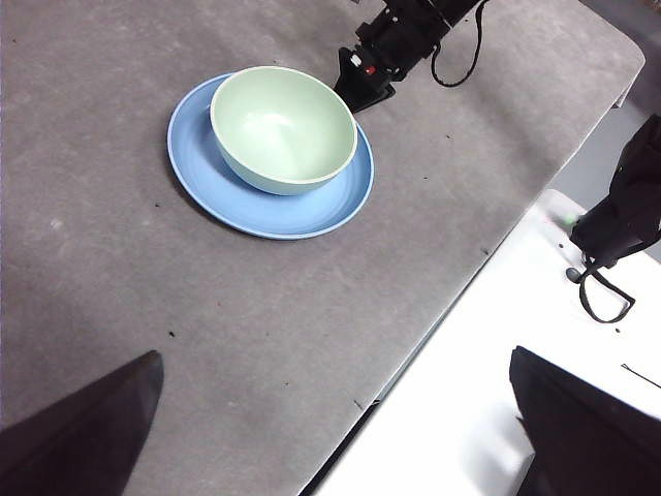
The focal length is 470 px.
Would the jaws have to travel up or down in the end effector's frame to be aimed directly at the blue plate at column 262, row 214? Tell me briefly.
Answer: Go down.
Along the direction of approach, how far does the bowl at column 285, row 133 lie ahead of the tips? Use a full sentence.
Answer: The approach-axis offset between the TCP and the bowl at column 285, row 133 is 40.7cm.
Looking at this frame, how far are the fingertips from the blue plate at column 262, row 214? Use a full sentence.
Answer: The straight-line distance between the gripper tips and the blue plate at column 262, row 214 is 33.1cm.
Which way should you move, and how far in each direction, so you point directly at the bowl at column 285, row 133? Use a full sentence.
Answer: The alignment correction needed for the bowl at column 285, row 133 in the gripper's frame is 5.7cm to the left and 1.1cm up.
